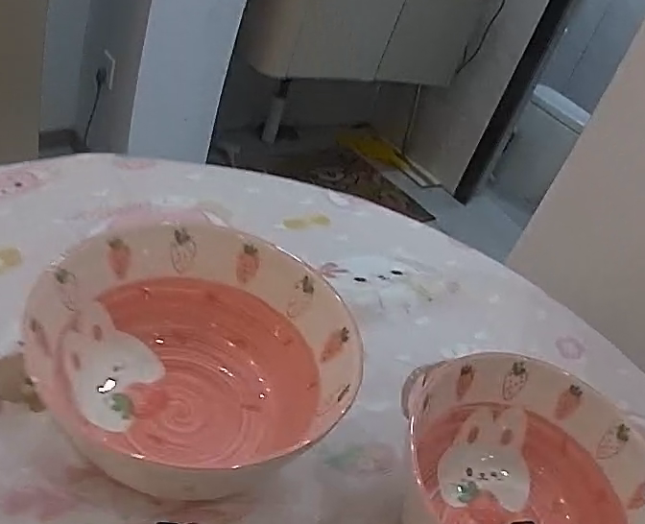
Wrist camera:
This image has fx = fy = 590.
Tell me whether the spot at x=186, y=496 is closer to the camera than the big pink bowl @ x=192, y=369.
yes
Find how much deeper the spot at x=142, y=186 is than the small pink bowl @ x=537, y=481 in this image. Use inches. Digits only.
4.8
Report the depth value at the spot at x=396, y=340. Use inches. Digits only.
12.3
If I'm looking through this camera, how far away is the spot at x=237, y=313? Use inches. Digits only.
10.0
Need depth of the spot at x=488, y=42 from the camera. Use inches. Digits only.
74.8
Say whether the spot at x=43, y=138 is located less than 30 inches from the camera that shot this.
no
